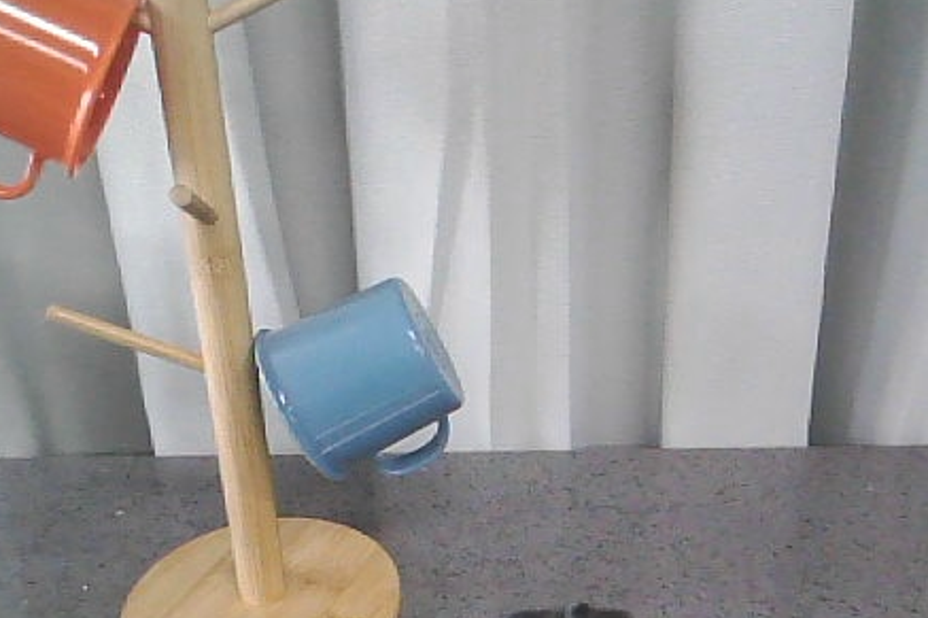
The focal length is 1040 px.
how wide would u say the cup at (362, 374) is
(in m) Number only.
0.074

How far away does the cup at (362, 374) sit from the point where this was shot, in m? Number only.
0.444

